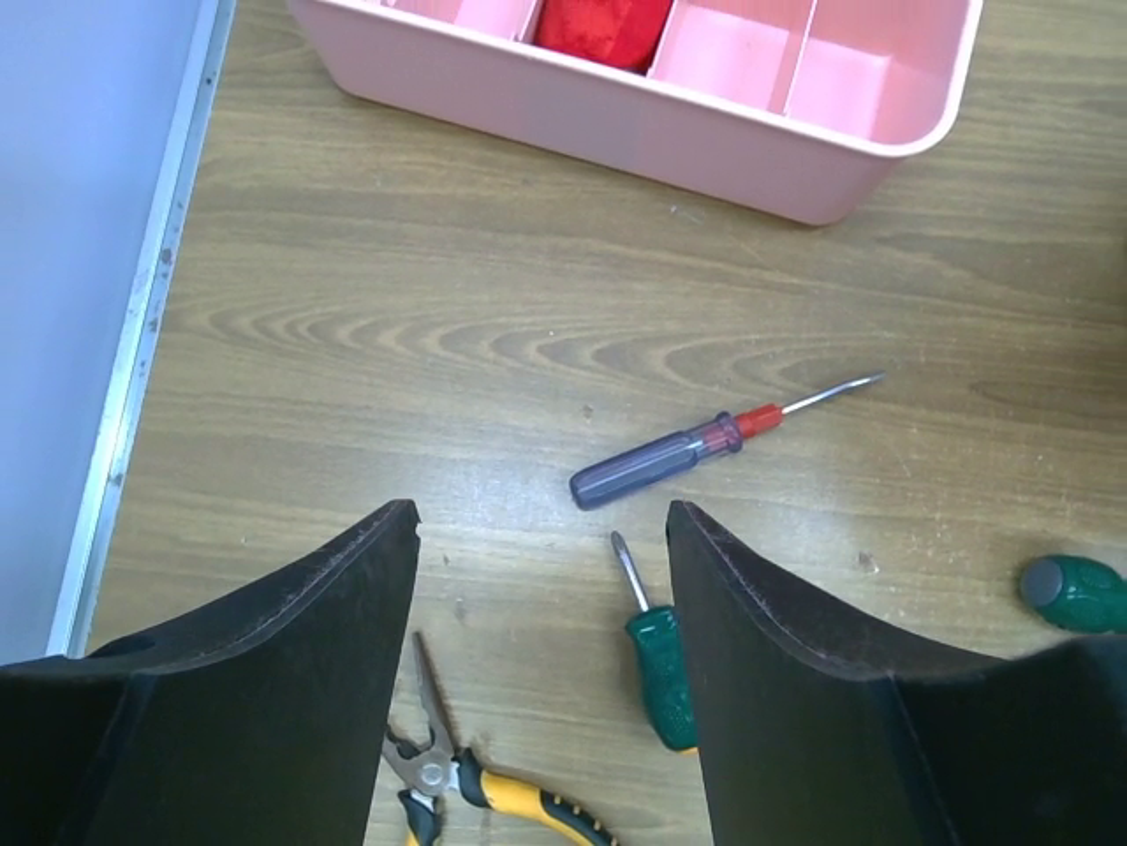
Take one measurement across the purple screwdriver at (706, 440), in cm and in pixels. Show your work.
Actual span ≈ 15.5 cm
Opposite edges: (573, 495), (871, 373)
Apparent span = sqrt((871 - 573)^2 + (495 - 373)^2) = 322 px
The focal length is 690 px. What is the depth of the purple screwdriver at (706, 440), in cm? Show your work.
Depth = focal length * actual span / apparent span = 690 * 15.5 / 322 = 33.2 cm
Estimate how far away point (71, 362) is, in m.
0.346
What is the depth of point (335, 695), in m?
0.100
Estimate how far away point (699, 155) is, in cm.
31.5
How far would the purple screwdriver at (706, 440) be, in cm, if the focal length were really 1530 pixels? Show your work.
Depth = focal length * actual span / apparent span = 1530 * 15.5 / 322 = 73.6 cm
